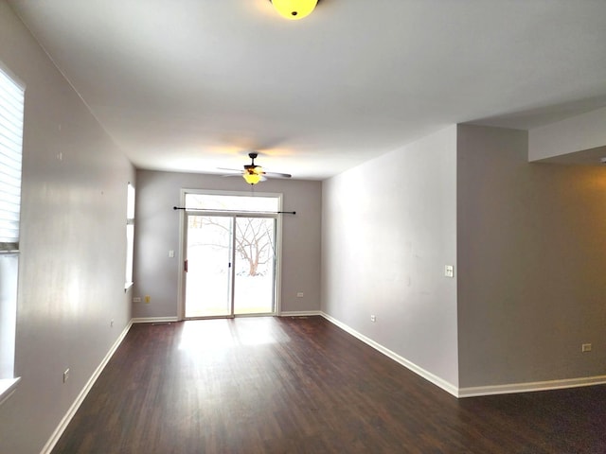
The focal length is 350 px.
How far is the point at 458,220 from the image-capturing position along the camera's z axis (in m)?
3.59

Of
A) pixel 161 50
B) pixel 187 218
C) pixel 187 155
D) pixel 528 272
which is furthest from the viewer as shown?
pixel 187 218

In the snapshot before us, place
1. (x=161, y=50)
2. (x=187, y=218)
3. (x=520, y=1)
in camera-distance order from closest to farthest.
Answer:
(x=520, y=1), (x=161, y=50), (x=187, y=218)

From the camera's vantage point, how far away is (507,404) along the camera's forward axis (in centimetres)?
334

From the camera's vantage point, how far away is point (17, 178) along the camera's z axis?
1.98 metres

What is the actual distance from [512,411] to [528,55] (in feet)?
9.70

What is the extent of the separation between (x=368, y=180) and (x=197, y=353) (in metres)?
3.50

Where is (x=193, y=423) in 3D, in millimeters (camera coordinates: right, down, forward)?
(-898, 1613, 2902)

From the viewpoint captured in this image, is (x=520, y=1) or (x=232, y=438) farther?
(x=232, y=438)

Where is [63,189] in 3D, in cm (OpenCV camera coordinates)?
(-184, -29, 272)

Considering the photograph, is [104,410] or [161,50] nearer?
[161,50]

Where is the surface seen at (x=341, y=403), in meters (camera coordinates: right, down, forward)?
(0.36, 1.65, 3.31)

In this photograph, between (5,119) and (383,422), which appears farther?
(383,422)

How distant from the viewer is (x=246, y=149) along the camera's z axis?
4805 mm

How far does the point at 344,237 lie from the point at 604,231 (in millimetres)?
3545

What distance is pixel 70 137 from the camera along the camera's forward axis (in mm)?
2871

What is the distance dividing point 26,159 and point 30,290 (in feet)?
2.60

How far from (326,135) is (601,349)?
390 cm

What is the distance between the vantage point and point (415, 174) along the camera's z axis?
429 cm

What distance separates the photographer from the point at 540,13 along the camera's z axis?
6.04ft

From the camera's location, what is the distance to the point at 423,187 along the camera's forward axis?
162 inches

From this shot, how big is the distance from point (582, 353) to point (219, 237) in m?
5.67

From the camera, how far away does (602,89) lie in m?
2.77
